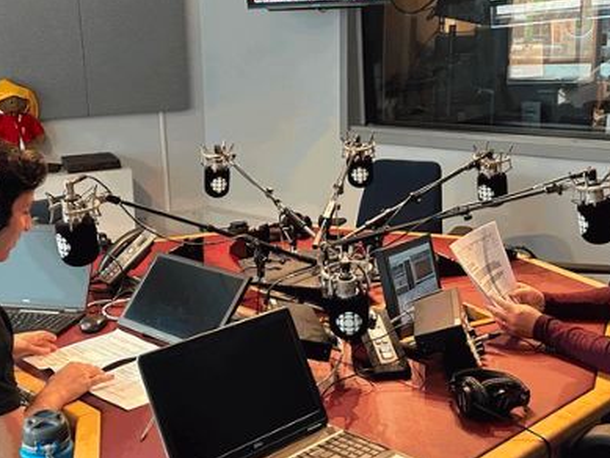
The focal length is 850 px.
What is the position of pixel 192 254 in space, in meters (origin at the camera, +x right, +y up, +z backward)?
(-0.37, -0.09, -2.77)

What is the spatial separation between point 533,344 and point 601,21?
6.80ft

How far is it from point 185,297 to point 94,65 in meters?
2.95

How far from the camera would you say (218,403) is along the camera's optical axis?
1464 millimetres

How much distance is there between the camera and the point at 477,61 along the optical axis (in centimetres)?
418

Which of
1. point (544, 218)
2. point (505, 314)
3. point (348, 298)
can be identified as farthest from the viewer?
point (544, 218)

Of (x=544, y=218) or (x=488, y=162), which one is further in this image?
(x=544, y=218)

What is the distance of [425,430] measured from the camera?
169 cm

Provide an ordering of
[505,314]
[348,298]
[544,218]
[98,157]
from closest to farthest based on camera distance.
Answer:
[348,298] → [505,314] → [544,218] → [98,157]

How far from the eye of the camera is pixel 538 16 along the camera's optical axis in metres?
3.91

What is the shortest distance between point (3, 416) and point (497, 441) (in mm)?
929

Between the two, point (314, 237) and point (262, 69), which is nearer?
point (314, 237)

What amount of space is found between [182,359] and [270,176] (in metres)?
3.56

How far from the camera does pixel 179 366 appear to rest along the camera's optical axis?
4.64 ft

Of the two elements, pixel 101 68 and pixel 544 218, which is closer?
pixel 544 218

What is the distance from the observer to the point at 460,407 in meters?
1.74

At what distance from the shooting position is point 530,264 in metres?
2.87

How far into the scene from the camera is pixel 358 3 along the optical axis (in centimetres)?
418

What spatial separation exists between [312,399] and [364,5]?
298 cm

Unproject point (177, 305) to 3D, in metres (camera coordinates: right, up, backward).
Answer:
(-0.33, -0.20, -2.19)

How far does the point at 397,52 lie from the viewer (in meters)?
4.48

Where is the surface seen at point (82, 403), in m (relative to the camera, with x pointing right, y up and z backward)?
(-0.48, -0.38, -1.80)

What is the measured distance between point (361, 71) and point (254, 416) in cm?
324
